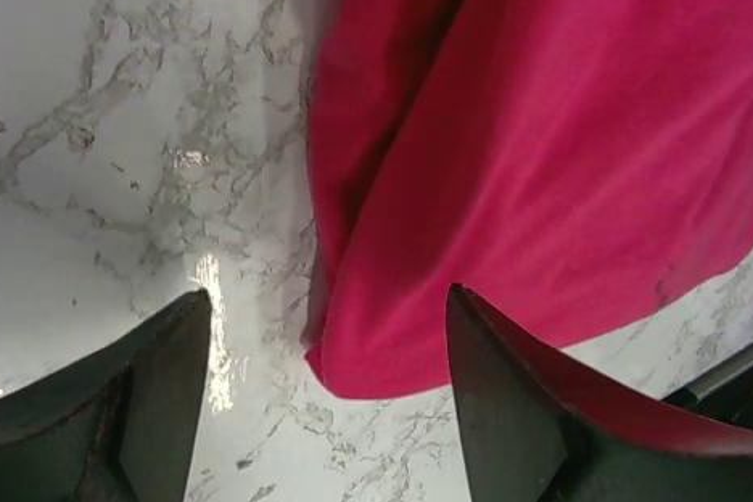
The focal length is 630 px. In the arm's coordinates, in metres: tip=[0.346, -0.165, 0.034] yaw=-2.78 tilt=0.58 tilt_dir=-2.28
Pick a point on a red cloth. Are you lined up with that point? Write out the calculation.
Red cloth: at (586, 26)
Where the gripper would land: (281, 247)
Offset right in the picture ≈ 0.055 m
Offset up in the picture ≈ 0.060 m
Picture right, in the arm's axes = (cos(yaw), sin(yaw)) = (cos(-2.78), sin(-2.78)) = (-0.935, -0.354)
Picture up, in the arm's axes = (-sin(yaw), cos(yaw)) = (0.354, -0.935)
Move = offset right · picture right + offset up · picture up = 0.055 · (-0.935, -0.354) + 0.060 · (0.354, -0.935) = (-0.030, -0.076) m
Target = tip + move = (0.346, -0.165) + (-0.030, -0.076) = (0.316, -0.241) m
Distance to move = √((-0.030)² + (-0.076)²) = 0.082 m
Lined up (within 0.02 m)? 0.082 ≥ 0.02, so no
